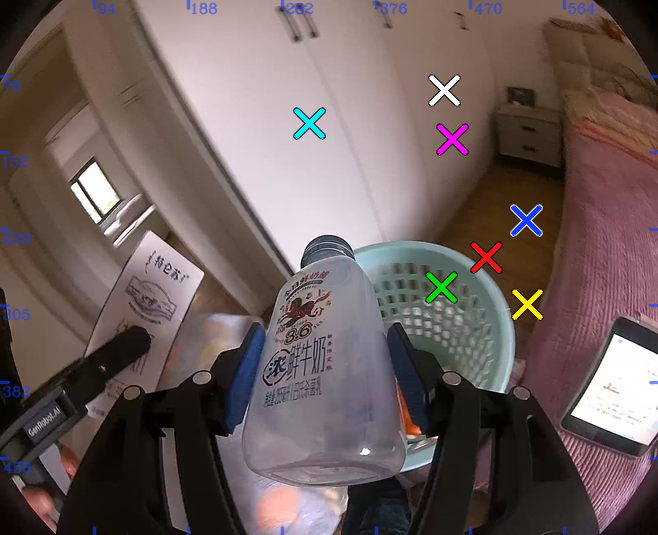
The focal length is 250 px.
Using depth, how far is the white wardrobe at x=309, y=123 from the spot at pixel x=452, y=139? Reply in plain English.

The spot at pixel x=452, y=139 lies at a distance from the white wardrobe at x=309, y=123 of about 85.0 cm.

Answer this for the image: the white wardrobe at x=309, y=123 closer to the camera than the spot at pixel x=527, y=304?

Yes

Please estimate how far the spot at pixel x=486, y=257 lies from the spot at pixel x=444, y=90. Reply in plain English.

Going straight from the spot at pixel x=486, y=257 to the spot at pixel x=444, y=90 covers 82.0 cm.

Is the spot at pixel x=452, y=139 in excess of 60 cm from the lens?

Yes

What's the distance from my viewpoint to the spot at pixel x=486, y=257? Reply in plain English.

The range from the camera to the spot at pixel x=486, y=257 is 102.6 cm.

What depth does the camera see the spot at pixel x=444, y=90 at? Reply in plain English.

The range from the camera to the spot at pixel x=444, y=90 is 86.8 cm.

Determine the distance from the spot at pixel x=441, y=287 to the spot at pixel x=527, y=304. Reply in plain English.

The estimated distance from the spot at pixel x=527, y=304 to the spot at pixel x=441, y=287 is 82.8 cm.

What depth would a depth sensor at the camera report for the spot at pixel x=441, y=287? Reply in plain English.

Looking through the camera, the spot at pixel x=441, y=287 is about 31.0 cm away.

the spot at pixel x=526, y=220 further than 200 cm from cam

No

